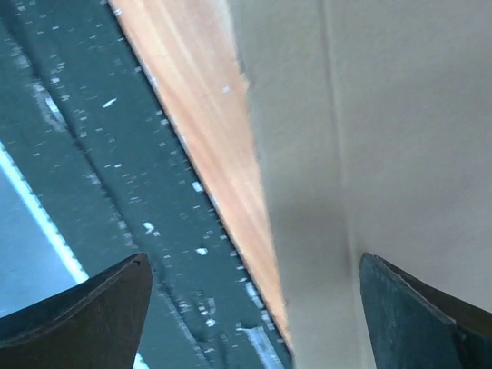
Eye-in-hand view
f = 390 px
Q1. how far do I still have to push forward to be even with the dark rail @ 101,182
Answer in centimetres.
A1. 9.6 centimetres

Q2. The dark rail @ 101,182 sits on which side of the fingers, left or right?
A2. left

